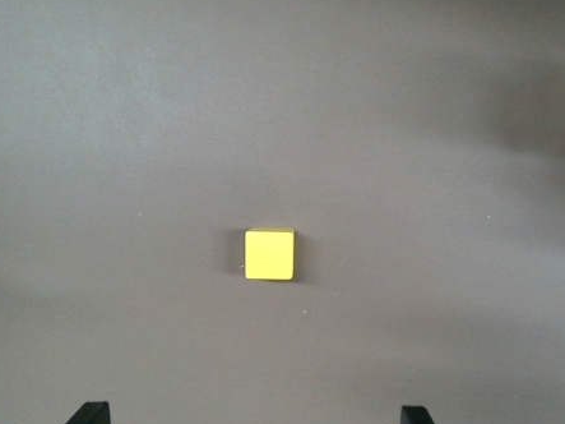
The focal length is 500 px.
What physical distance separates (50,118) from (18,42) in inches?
3.51

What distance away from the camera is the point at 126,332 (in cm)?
58.0

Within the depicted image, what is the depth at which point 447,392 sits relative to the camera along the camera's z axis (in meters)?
0.565

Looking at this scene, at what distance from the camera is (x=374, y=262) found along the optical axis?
561 mm

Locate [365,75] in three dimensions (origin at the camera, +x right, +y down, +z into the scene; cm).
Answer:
(9.1, -14.9, 54.8)

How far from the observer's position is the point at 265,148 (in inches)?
22.00

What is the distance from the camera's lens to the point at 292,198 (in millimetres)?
561

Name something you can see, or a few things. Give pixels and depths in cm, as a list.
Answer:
- tabletop (271, 364): 57.4 cm

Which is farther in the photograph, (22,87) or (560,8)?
(22,87)

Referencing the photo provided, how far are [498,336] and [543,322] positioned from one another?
0.180 ft

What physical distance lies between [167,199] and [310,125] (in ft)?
0.598

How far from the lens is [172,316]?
1.890 ft

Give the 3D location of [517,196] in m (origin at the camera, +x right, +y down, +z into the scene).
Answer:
(0.263, -0.018, 0.547)

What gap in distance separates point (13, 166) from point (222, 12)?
29.6 cm

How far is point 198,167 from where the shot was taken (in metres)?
0.564

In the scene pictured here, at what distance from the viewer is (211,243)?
0.569m
